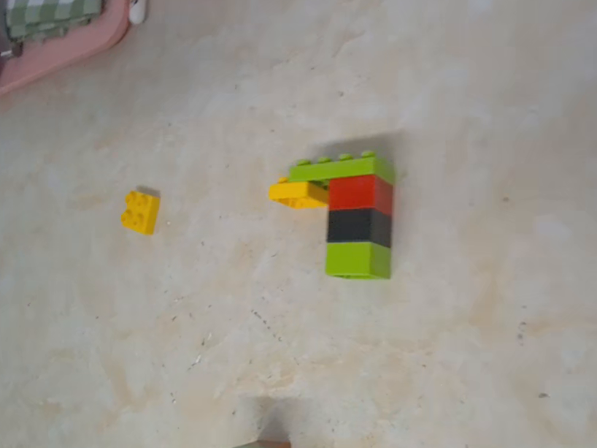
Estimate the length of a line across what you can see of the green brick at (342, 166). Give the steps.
Real size ≈ 6.7 cm
Endpoints: (294, 165), (393, 168)
Size in pixels = √((393 - 294)² + (168 - 165)²) = 99 px
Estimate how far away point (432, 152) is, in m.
0.310
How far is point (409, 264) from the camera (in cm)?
31.4
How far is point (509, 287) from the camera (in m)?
0.283
